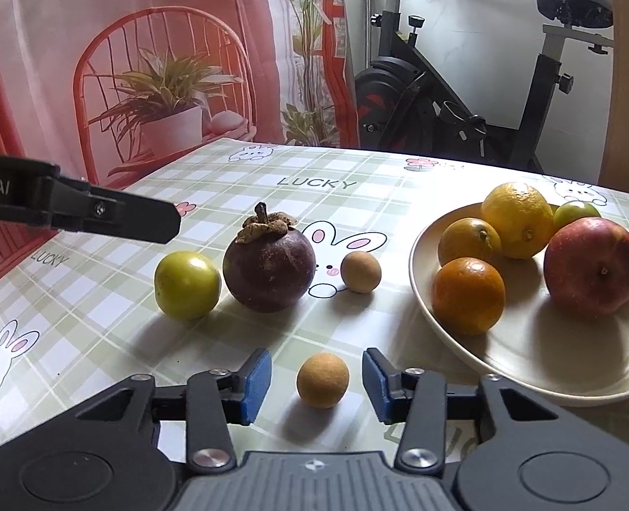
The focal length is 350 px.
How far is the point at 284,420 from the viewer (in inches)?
6.40

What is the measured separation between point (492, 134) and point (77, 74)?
3.414 ft

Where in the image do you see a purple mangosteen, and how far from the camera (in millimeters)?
(270, 271), 204 millimeters

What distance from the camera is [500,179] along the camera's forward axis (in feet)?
1.205

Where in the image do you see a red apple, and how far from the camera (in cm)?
(594,266), 15.0 cm

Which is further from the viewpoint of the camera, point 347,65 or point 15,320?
point 347,65

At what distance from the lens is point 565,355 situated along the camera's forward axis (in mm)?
159

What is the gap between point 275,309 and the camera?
8.58 inches

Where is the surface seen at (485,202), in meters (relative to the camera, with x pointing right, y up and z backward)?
(0.122, 0.039, -0.232)

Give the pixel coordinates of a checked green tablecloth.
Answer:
(355,164)

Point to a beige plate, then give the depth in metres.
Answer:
(603, 364), 0.144 metres

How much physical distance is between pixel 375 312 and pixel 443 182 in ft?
0.711

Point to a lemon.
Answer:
(518, 214)

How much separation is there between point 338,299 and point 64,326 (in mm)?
228

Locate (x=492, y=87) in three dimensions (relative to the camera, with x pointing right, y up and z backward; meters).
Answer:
(0.653, 0.624, -1.087)

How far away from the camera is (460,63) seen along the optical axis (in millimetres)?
1140

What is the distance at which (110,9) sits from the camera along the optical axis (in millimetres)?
488

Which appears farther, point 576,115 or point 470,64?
point 470,64

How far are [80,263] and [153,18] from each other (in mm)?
555

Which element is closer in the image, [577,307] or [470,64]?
[577,307]

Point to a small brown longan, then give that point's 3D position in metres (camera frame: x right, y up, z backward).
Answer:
(361,272), at (0.030, -0.011, -0.227)

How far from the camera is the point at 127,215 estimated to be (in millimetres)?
121

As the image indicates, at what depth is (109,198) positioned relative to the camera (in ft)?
0.372
